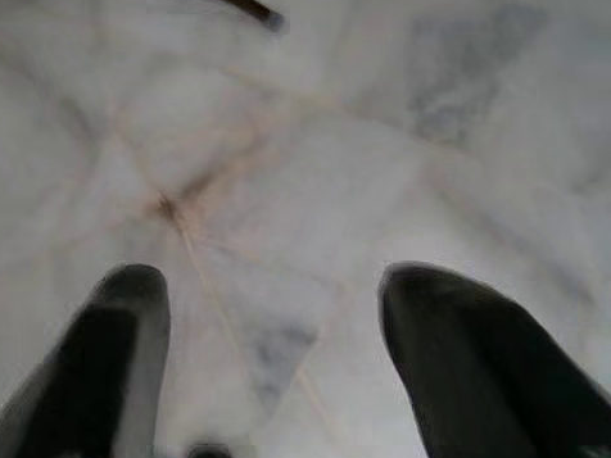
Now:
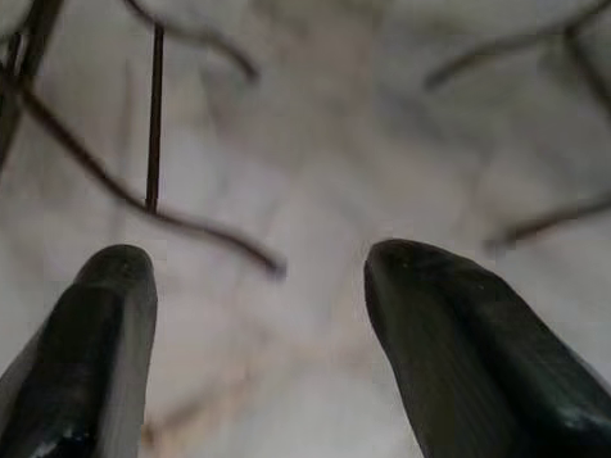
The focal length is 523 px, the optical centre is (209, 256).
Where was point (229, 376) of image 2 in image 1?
[237, 140]
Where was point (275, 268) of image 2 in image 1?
[271, 18]
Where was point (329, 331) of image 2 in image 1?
[334, 78]
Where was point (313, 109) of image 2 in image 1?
out of view
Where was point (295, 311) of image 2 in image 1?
[297, 63]
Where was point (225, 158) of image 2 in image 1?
out of view
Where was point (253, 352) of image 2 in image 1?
[258, 112]
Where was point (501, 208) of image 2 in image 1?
out of view
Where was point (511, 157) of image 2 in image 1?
out of view
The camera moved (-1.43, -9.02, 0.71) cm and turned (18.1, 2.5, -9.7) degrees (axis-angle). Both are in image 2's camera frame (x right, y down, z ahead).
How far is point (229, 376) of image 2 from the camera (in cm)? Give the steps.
Same point in image 1: (237, 140)
Lens distortion: small
Corrected for the turn = (237, 140) rotated by (-18.1, -2.5, 9.7) degrees = (219, 311)
Disparity in y = 311 - 376 = -65 px
Pixels from centre = 311 - 256 = 55 px
Depth = (focal length * move down - pixels from centre * move ahead) / disparity = (523 * (-9.02) - 55 * 0.71) / (-65) = (-4717.46 - 39.05) / (-65) = -4756.51 / (-65) = 73.2 cm
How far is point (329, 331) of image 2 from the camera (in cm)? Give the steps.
Same point in image 1: (334, 78)
Lens distortion: small
Corrected for the turn = (334, 78) rotated by (-18.1, -2.5, 9.7) degrees = (318, 270)
Disparity in y = 270 - 331 = -61 px
Pixels from centre = 270 - 256 = 14 px
Depth = (focal length * move down - pixels from centre * move ahead) / disparity = (523 * (-9.02) - 14 * 0.71) / (-61) = (-4717.46 - 9.94) / (-61) = -4727.4 / (-61) = 77.5 cm
